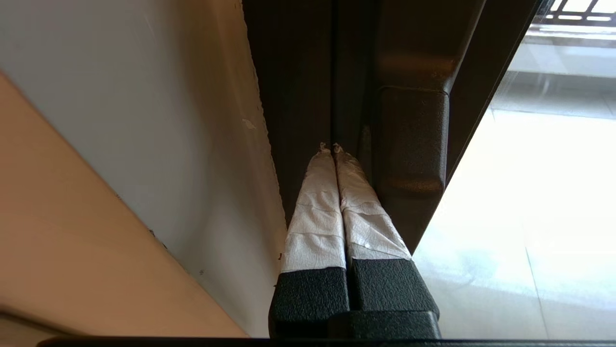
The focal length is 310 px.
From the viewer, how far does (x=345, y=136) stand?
0.959ft

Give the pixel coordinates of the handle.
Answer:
(411, 139)
